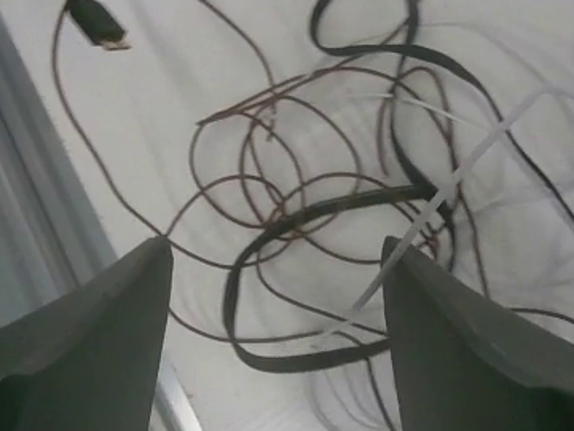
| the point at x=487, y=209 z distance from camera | 27 cm |
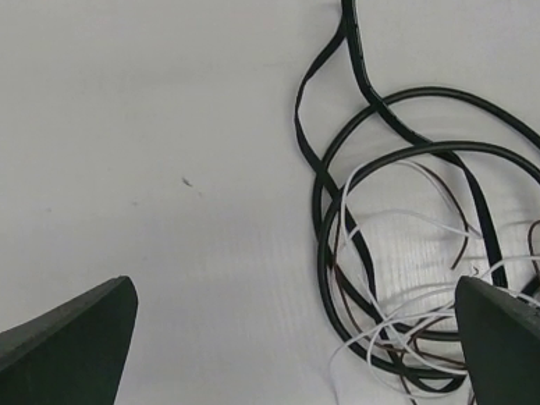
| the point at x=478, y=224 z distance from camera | 31 cm |
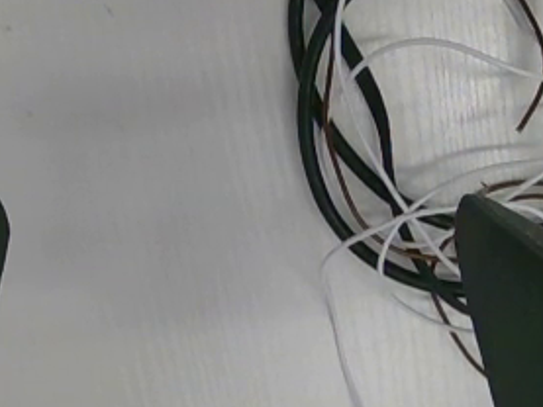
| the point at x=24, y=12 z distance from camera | 28 cm |
